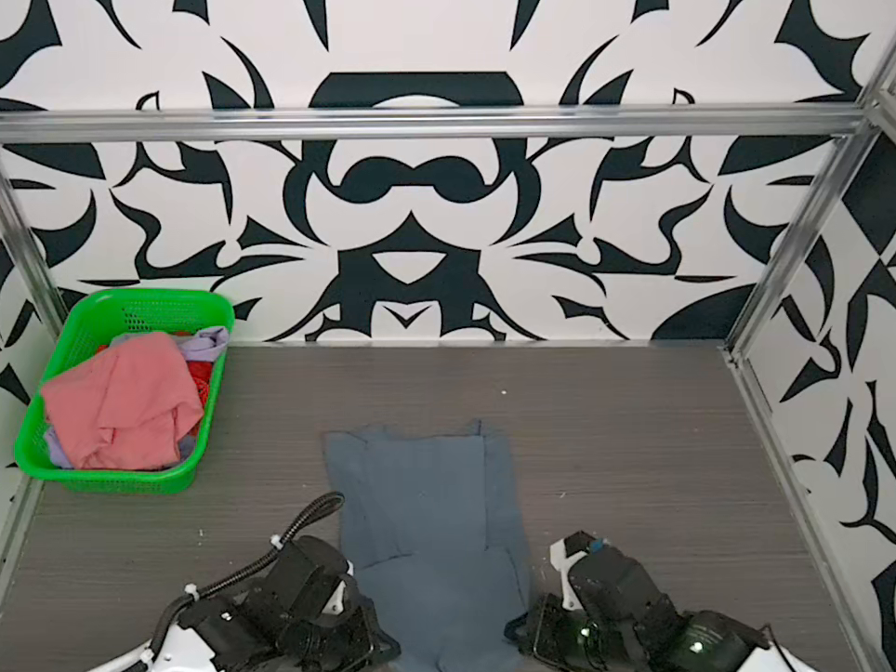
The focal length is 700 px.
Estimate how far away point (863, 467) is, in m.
0.970
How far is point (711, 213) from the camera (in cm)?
107.8
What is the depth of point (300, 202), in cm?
107.2
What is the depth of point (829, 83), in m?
0.937
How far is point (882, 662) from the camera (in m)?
0.932
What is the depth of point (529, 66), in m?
0.910
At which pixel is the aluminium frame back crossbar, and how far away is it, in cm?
(659, 113), 97.9 cm
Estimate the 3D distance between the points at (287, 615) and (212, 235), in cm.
69.5
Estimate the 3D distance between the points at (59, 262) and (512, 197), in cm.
73.6
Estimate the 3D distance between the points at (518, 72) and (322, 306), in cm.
48.6
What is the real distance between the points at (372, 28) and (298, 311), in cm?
47.8
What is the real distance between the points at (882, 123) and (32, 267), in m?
1.216
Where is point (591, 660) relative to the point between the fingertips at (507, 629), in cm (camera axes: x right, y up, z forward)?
5.8, 1.0, -13.2
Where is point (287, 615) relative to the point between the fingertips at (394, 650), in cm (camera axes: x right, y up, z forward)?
-10.0, 8.9, -17.5
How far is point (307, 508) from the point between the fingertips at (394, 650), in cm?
24.5
